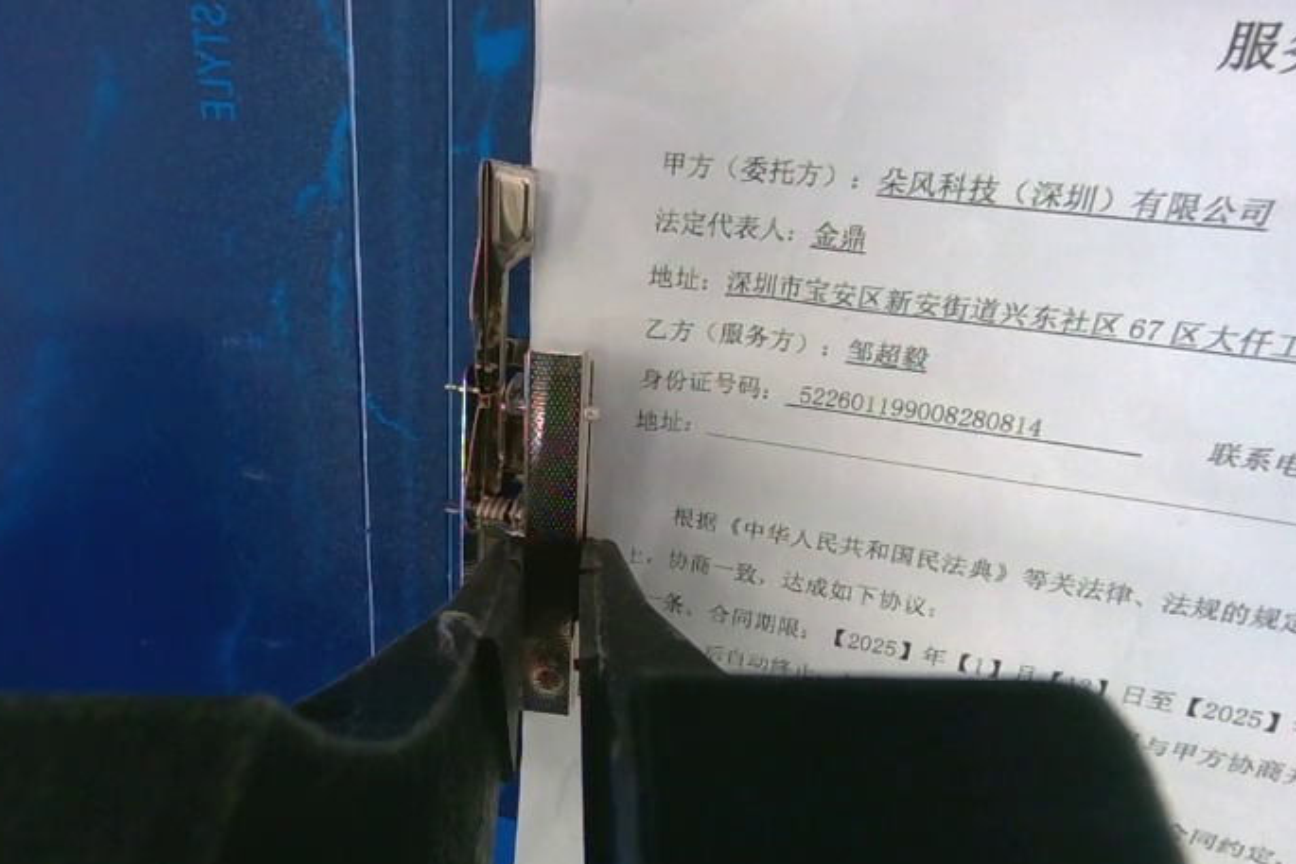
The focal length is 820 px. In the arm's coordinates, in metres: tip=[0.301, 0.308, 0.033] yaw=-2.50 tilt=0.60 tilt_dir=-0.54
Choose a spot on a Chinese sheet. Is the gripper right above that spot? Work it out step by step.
Chinese sheet: at (963, 265)
Where the gripper would land: (573, 528)
Offset right in the image ≈ 0.065 m
Offset up in the image ≈ 0.052 m
Image right, in the arm's axes = (cos(yaw), sin(yaw)) = (cos(-2.50), sin(-2.50)) = (-0.801, -0.598)
Image up, in the arm's axes = (-sin(yaw), cos(yaw)) = (0.598, -0.801)
Move = offset right × image right + offset up × image up = 0.065 × (-0.801, -0.598) + 0.052 × (0.598, -0.801) = (-0.021, -0.081) m
Target = tip + move = (0.301, 0.308) + (-0.021, -0.081) = (0.280, 0.227) m
Distance to move = √((-0.021)² + (-0.081)²) = 0.084 m
Lined up (within 0.02 m)? 0.084 ≥ 0.02, so no
